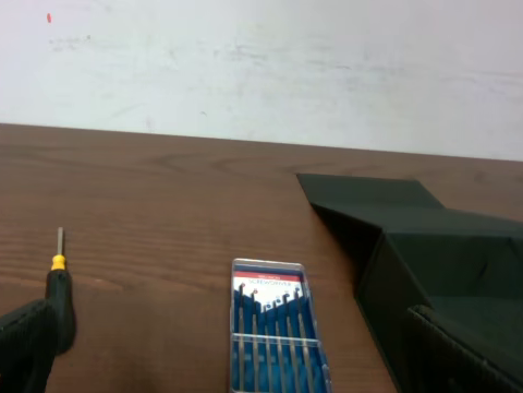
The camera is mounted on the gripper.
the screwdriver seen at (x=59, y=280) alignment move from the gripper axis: 143 mm left / 118 mm down
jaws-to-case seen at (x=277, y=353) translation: 34 mm right / 149 mm down / 115 mm forward
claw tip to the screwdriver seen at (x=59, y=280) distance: 245 mm
